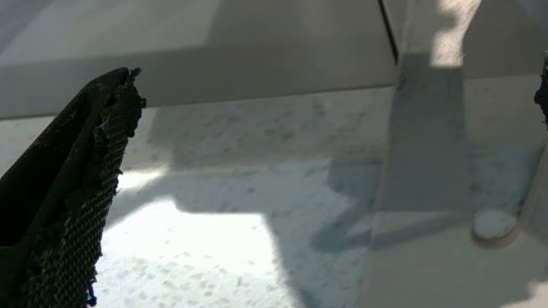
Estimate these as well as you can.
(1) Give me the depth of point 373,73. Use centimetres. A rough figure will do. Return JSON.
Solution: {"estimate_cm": 24}
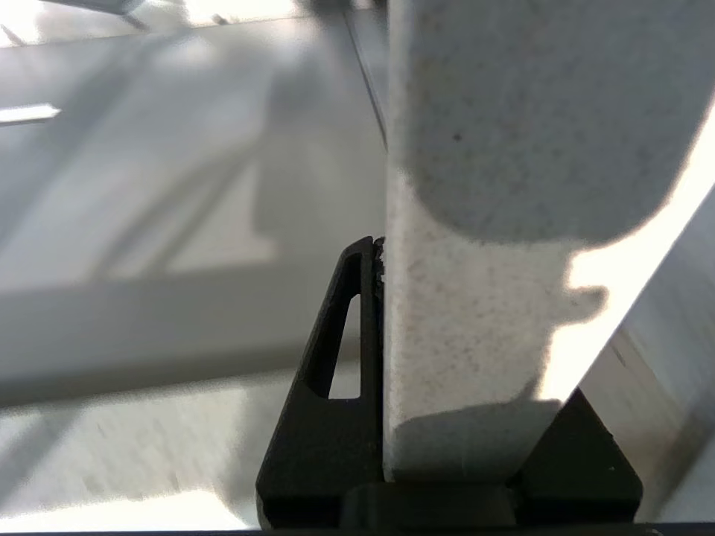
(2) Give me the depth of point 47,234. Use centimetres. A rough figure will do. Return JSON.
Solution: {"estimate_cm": 28}
